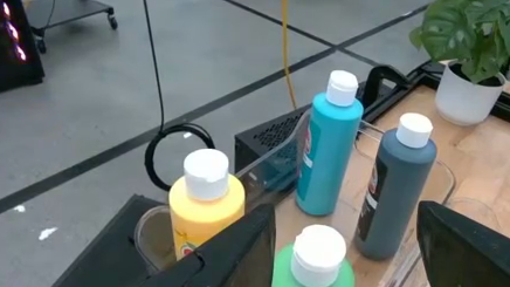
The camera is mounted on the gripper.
To give the yellow bottle located at (207,192) more sideways clearance from the white cap located at (319,253), which way should the yellow bottle located at (207,192) be slid in the image, left or right?
left
If the gripper were directly over the white cap located at (319,253) but should be over the yellow bottle located at (207,192), which way should it shift to correct the error, right or left?
left
